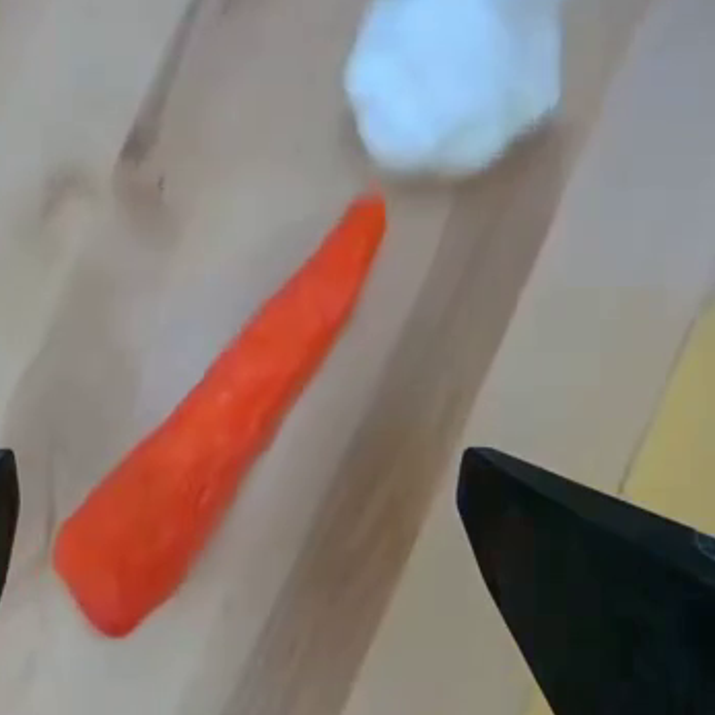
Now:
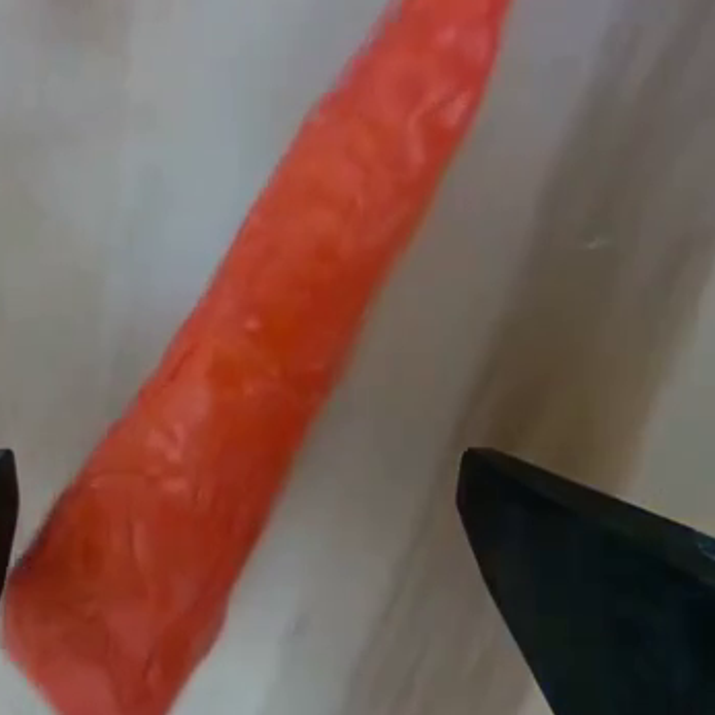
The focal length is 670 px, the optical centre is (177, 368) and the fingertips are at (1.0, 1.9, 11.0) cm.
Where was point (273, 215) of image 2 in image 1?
[238, 348]
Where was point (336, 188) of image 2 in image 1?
[275, 337]
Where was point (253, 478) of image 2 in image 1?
[213, 489]
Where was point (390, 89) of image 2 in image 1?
[306, 295]
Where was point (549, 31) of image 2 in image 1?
[398, 271]
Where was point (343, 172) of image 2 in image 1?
[278, 330]
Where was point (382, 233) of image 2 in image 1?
[297, 364]
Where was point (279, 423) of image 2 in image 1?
[231, 461]
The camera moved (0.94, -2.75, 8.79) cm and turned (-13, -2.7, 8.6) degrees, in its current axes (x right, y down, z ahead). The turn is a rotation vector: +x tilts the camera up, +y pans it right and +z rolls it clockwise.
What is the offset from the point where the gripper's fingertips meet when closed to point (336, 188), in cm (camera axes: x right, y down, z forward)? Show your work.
In image 1: (275, 337)
Lens distortion: small
Corrected for the turn = (275, 337) rotated by (13, 2.7, -8.6) degrees = (294, 162)
Parallax in x = 294 - 336 = -42 px
Pixels from centre = 294 - 177 = 117 px
Depth = (focal length * move right - pixels from centre * move ahead) / parallax = (670 * 0.94 - 117 * 8.79) / (-42) = (629.8 - 1028.43) / (-42) = -398.63 / (-42) = 9.5 cm
Right of the camera = (x - centre x) * depth / focal length = (336 - 177) * 9.5 / 670 = 2.3 cm
Down from the camera = (y - centre y) * depth / focal length = (188 - 368) * 9.5 / 670 = -2.6 cm
From the fingertips = (right, down, depth) - fingertips = (2.3, -2.6, 9.5) - (1.0, 1.9, 11.0) = (1.3, -4.5, -1.5) cm
If I closed now, would that point be between the fingertips? no
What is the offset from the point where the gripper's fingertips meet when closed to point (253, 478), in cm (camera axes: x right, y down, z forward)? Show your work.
In image 1: (213, 489)
Lens distortion: small
Corrected for the turn = (213, 489) rotated by (13, 2.7, -8.6) degrees = (250, 327)
Parallax in y = 327 - 478 = -151 px
Pixels from centre = 327 - 368 = -41 px
Depth = (focal length * move down - pixels from centre * move ahead) / parallax = (670 * (-2.75) - (-41) * 8.79) / (-151) = (-1842.5 - (-360.39)) / (-151) = -1482.11 / (-151) = 9.8 cm
Right of the camera = (x - centre x) * depth / focal length = (253 - 177) * 9.8 / 670 = 1.1 cm
Down from the camera = (y - centre y) * depth / focal length = (478 - 368) * 9.8 / 670 = 1.6 cm
From the fingertips = (right, down, depth) - fingertips = (1.1, 1.6, 9.8) - (1.0, 1.9, 11.0) = (0.1, -0.3, -1.2) cm
If I closed now, would that point be between the fingertips? yes
